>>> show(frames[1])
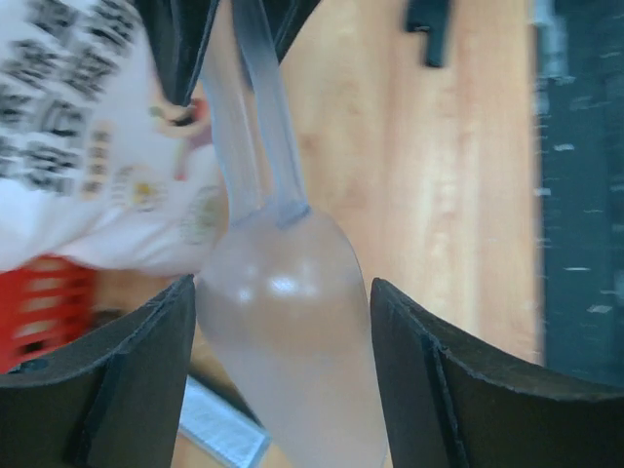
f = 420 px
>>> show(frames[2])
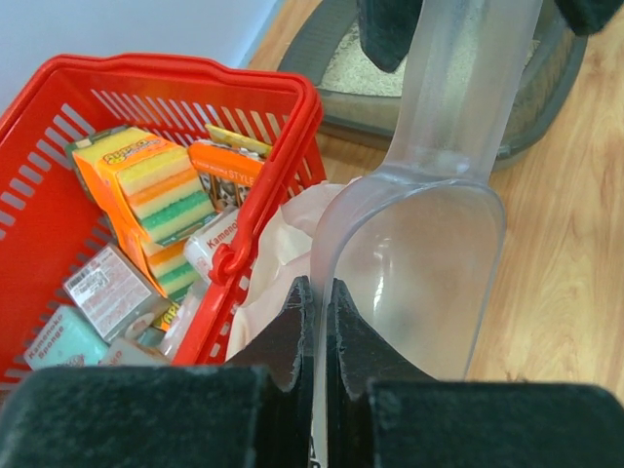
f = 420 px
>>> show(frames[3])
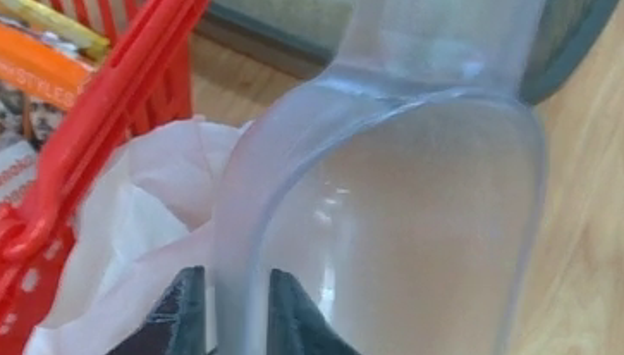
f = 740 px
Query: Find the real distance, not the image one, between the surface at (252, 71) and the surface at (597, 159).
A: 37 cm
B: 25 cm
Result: B: 25 cm
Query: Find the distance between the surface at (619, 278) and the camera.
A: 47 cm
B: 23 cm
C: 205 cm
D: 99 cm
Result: A: 47 cm
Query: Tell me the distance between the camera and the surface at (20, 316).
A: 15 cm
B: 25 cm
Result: B: 25 cm
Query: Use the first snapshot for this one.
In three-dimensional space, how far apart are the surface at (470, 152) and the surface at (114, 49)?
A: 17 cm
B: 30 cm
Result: B: 30 cm
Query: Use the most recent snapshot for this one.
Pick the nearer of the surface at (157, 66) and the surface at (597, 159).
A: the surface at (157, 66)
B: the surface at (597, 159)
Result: A: the surface at (157, 66)
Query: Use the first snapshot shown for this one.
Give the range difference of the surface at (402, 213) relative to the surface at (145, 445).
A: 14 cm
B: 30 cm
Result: B: 30 cm
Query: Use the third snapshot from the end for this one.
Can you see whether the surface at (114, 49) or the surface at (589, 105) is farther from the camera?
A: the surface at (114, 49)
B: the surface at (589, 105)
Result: B: the surface at (589, 105)
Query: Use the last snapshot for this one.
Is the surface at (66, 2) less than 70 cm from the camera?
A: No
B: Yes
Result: B: Yes
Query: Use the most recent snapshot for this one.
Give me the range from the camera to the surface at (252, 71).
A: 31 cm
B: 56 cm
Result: B: 56 cm
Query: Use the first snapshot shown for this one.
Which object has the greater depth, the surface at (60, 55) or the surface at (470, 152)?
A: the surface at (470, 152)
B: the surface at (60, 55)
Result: A: the surface at (470, 152)
